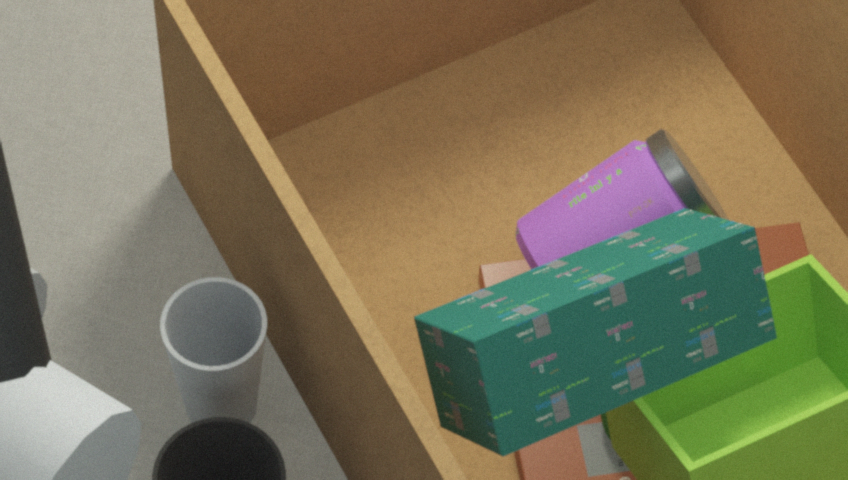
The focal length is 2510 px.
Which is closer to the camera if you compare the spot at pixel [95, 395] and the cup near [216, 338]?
The spot at pixel [95, 395]
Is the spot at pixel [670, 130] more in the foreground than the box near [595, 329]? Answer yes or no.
No
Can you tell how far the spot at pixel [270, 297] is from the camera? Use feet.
~5.3 feet
